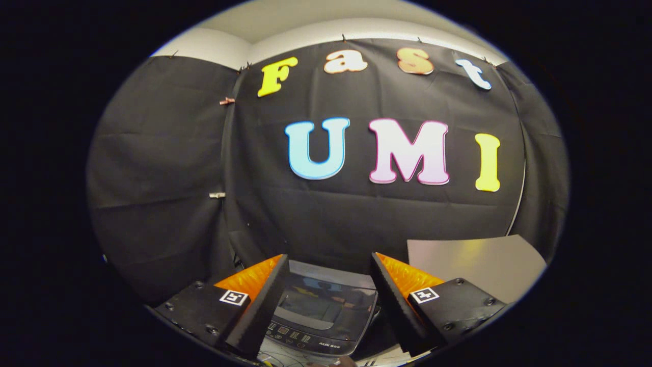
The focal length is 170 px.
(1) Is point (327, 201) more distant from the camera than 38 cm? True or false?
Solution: true
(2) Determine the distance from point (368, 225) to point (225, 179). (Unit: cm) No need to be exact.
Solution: 89 cm
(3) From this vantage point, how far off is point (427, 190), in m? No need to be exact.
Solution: 0.62 m
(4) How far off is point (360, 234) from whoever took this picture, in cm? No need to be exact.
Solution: 74 cm
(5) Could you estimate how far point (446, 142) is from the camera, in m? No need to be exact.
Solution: 0.55 m
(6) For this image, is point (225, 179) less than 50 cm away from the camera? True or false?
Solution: false
